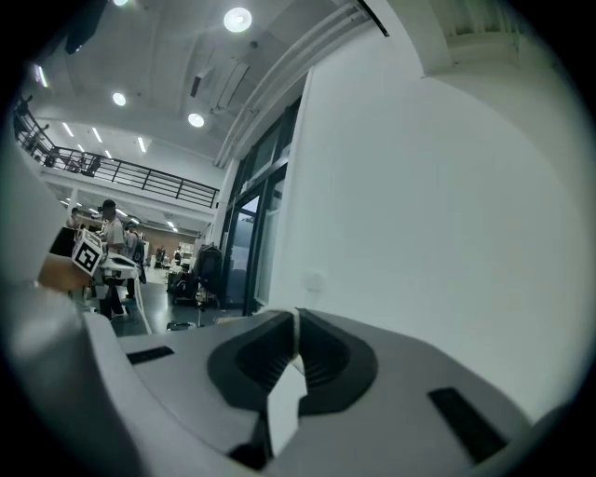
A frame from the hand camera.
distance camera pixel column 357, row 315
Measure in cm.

52.5 cm from the camera.

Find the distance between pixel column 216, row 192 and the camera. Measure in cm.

Somewhere near 473.1 cm.

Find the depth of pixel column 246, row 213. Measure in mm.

3295 mm or so.

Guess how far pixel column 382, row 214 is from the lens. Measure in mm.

The camera is 532 mm from pixel column 382, row 214.

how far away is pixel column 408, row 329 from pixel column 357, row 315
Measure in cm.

I'd say 20.8 cm.

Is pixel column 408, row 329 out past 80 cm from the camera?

nope

